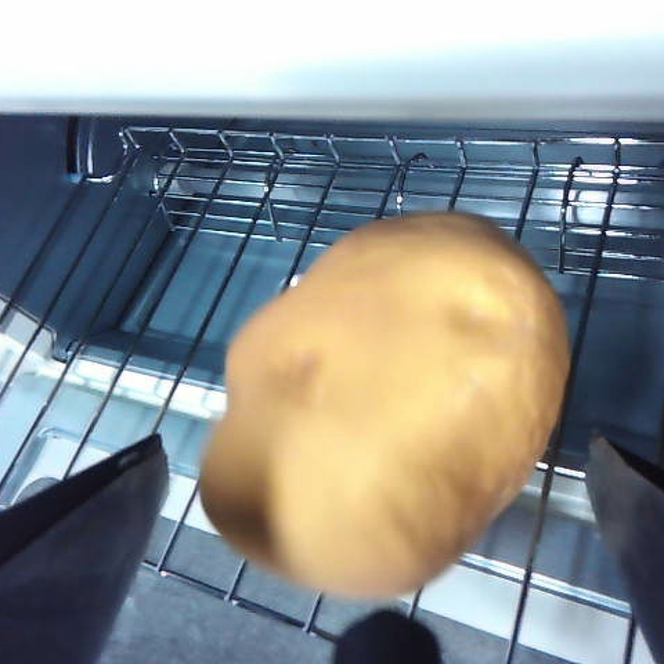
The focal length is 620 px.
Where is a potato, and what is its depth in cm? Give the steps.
Pixel: (389, 403)
Edge pixels: (239, 553), (532, 260)
Apparent size = √((532 - 239)² + (553 - 260)²) = 414 px
Physical size ≈ 7.1 cm
Distance = focal length · physical size / apparent size = 620 · 7.1 / 414 = 10.6 cm
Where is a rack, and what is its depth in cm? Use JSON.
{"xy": [338, 192], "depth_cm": 27.7}
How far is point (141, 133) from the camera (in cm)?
27.0
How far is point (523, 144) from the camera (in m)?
0.23
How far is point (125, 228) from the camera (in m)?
0.28
